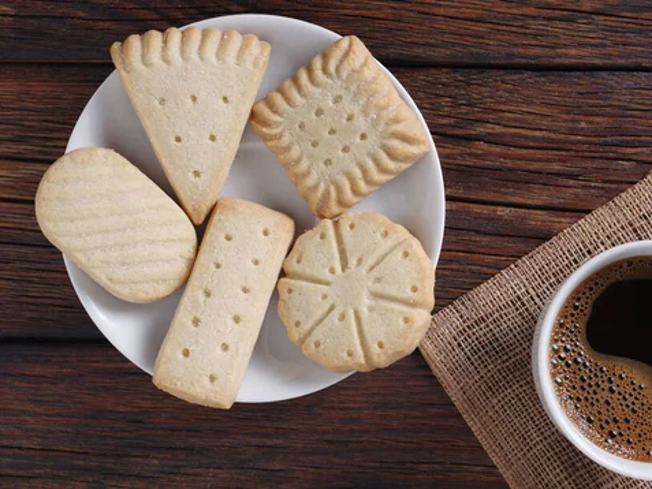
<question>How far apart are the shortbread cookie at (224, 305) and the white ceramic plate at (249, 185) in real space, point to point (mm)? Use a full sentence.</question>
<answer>A straight line from the shortbread cookie at (224, 305) to the white ceramic plate at (249, 185) would be 46 mm long.</answer>
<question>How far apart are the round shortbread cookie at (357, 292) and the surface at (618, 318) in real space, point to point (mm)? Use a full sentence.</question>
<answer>A straight line from the round shortbread cookie at (357, 292) to the surface at (618, 318) would be 89 mm long.</answer>
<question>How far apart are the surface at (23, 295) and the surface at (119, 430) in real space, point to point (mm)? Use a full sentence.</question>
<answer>A straight line from the surface at (23, 295) to the surface at (119, 430) would be 62 mm long.</answer>
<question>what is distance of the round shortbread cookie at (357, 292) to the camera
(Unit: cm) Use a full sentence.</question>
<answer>From the viewpoint of this photo, the round shortbread cookie at (357, 292) is 43.6 cm away.</answer>
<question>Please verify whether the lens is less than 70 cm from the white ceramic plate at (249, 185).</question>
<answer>Yes.</answer>
